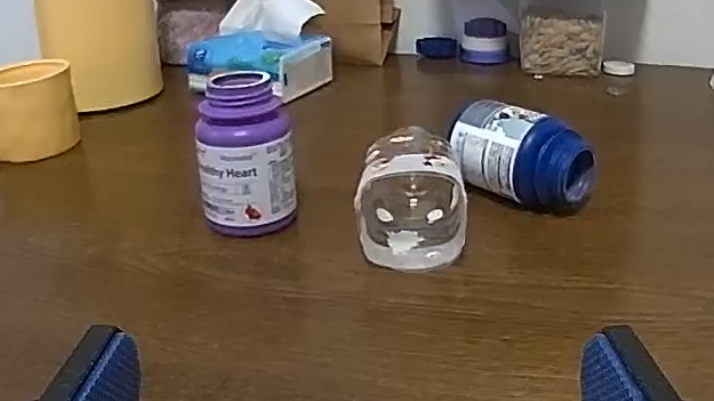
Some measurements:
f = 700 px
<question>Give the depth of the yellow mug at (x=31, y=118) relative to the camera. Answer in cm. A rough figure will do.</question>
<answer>59</answer>
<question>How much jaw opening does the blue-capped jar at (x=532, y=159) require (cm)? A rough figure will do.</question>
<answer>6</answer>
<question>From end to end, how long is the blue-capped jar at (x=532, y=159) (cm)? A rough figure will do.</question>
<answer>11</answer>
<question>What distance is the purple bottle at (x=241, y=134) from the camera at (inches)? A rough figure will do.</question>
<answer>17</answer>
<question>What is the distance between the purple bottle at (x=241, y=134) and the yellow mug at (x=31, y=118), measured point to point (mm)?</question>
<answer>276</answer>
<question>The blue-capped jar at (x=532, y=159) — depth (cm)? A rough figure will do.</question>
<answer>45</answer>
